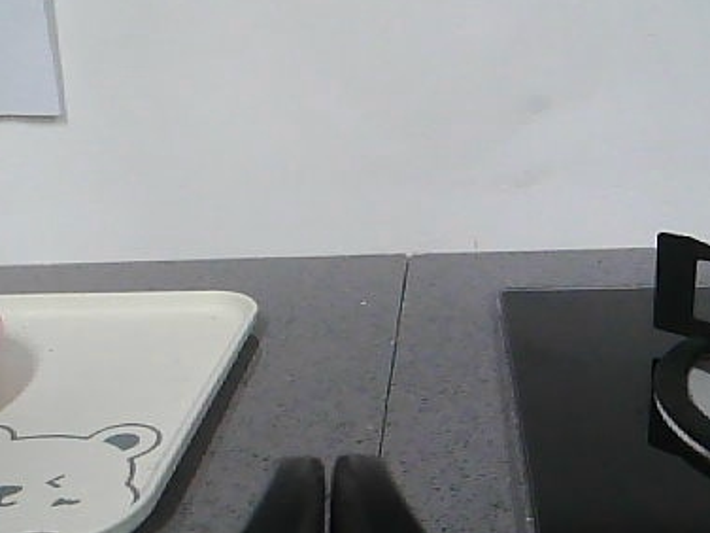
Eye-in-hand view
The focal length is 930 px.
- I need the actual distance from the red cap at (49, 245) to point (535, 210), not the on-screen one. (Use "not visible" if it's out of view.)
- not visible
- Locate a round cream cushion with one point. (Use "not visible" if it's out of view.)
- not visible
